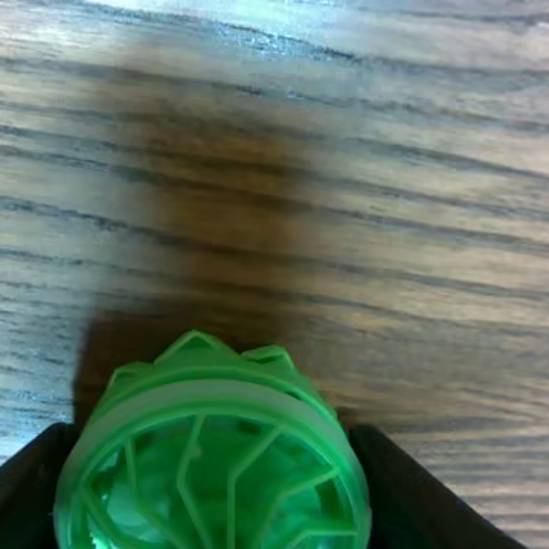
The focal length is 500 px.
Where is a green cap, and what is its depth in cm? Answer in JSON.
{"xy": [214, 465], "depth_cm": 7.5}
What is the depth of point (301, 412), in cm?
7.7
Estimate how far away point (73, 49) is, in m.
0.082
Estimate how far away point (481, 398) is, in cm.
10.0
